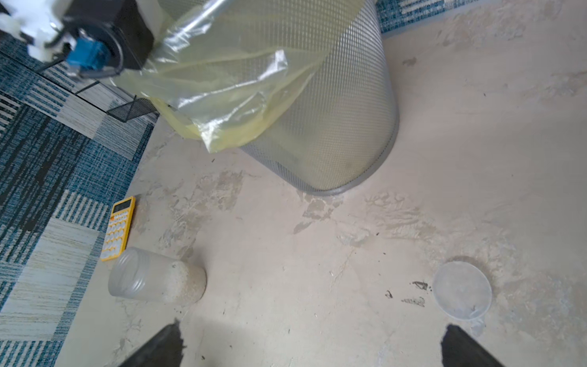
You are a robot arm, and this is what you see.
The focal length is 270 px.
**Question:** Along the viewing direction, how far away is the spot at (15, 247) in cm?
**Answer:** 64.0

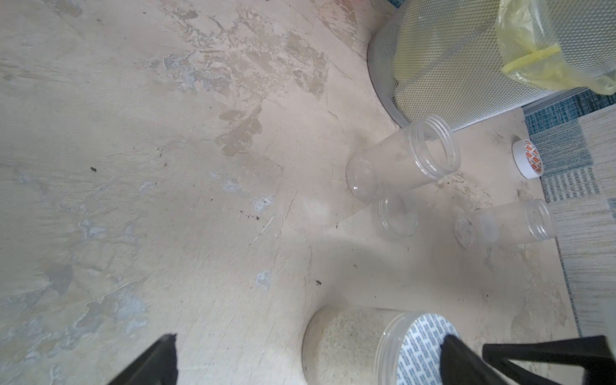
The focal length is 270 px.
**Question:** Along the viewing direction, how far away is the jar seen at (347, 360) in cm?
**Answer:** 22.1

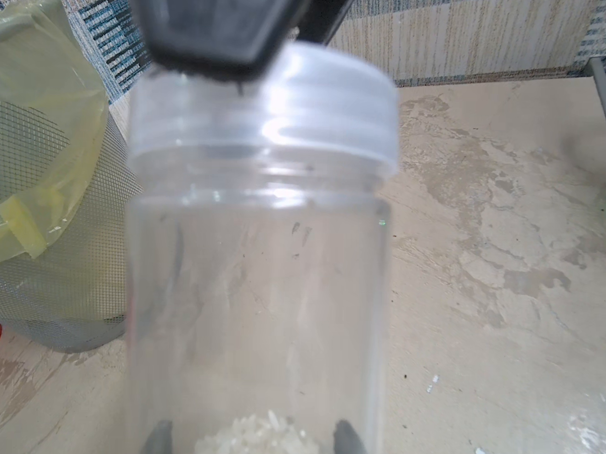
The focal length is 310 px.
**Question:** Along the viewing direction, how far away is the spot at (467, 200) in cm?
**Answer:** 38.2

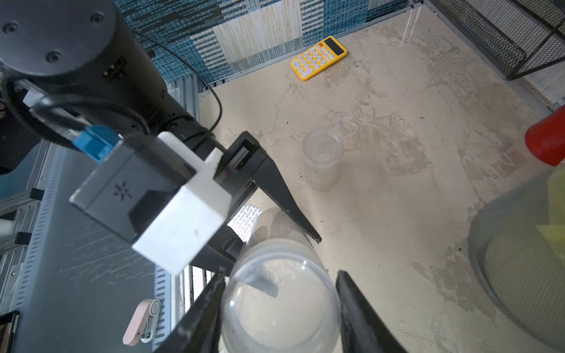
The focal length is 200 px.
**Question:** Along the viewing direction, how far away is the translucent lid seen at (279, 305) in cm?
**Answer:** 8.5

